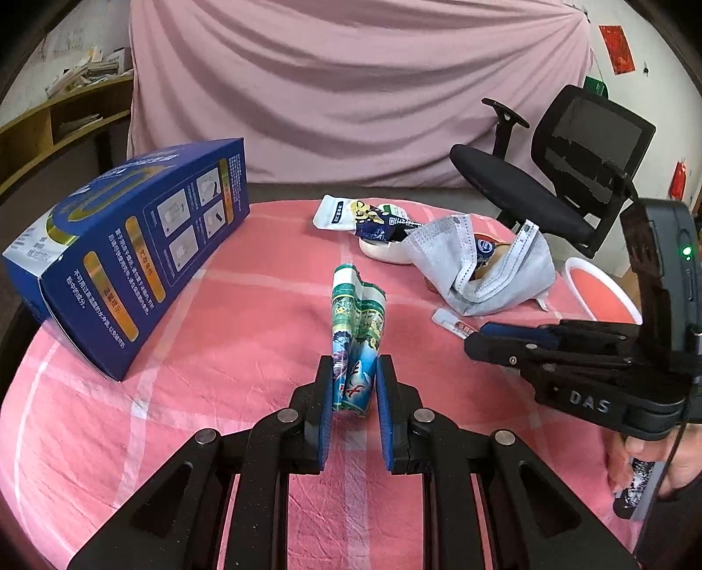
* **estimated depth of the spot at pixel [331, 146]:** 0.856 metres
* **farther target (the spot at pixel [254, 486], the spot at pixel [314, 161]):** the spot at pixel [314, 161]
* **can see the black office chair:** yep
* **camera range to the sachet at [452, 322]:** 0.180 metres
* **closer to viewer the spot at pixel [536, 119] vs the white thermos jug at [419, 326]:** not in view
